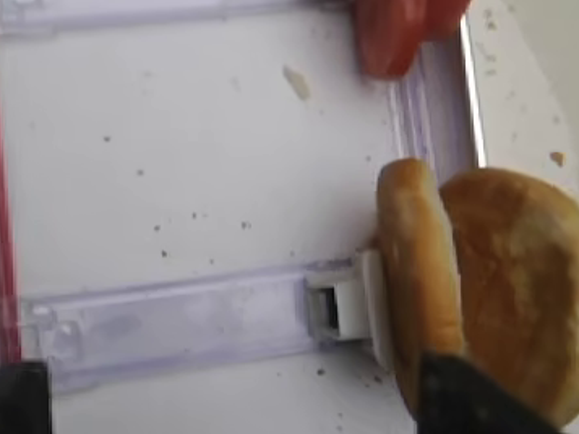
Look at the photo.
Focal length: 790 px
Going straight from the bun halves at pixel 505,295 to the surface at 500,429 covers 17cm.
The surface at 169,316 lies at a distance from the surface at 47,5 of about 13cm.
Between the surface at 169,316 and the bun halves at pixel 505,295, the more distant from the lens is the surface at 169,316.
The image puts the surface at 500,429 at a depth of 9cm.
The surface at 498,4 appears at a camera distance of 33cm.
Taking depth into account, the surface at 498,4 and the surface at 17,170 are 20cm apart.
